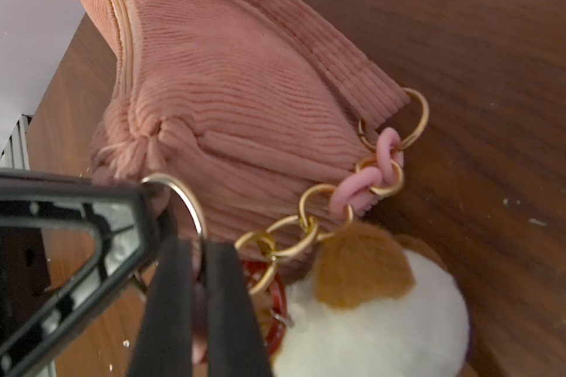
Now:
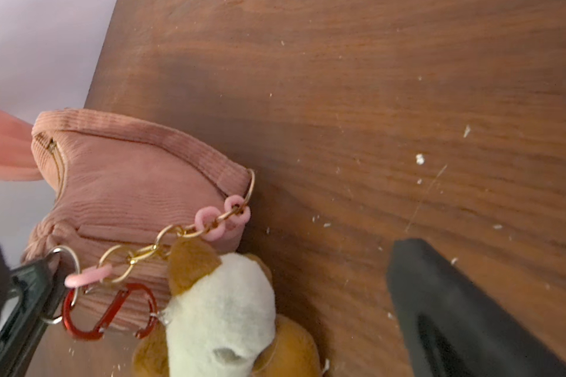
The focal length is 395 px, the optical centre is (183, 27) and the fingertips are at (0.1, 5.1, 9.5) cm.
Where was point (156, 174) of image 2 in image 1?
[272, 50]
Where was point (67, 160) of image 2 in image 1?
out of view
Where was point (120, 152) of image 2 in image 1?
[205, 4]
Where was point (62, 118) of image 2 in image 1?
out of view
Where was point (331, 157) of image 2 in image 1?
out of view
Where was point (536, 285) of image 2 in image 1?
out of view
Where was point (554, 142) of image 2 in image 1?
out of view
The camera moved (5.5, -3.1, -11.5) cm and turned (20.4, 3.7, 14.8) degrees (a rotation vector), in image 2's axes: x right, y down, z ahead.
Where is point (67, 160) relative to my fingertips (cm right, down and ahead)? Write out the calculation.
In image 1: out of view, so can't triangulate
Depth: about 30.9 cm
Right of the camera: about -9.1 cm
Down from the camera: about 9.7 cm
Offset = (right, down, depth) - fingertips = (-9.1, 9.7, 30.9) - (0.1, 5.1, 9.5) = (-9.2, 4.6, 21.4) cm
Is that point where the fingertips would close? no
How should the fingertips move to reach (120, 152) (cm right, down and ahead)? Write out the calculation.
In image 1: (205, 4)
Lens distortion: small
Without the rotation = (205, 4) rotated by (-20.4, -3.7, -14.8) degrees = (192, 145)
Parallax in x = 192 - 120 = 72 px
Pixels from centre = 192 - 183 = 9 px
Depth = (focal length * move right - pixels from centre * move ahead) / parallax = (395 * 5.5 - 9 * (-11.5)) / 72 = (2172.5 - (-103.5)) / 72 = 2276 / 72 = 31.6 cm
Right of the camera: about -5.0 cm
Down from the camera: about 9.4 cm
Offset = (right, down, depth) - fingertips = (-5.0, 9.4, 31.6) - (0.1, 5.1, 9.5) = (-5.1, 4.3, 22.1) cm
Is that point where the fingertips would close? no
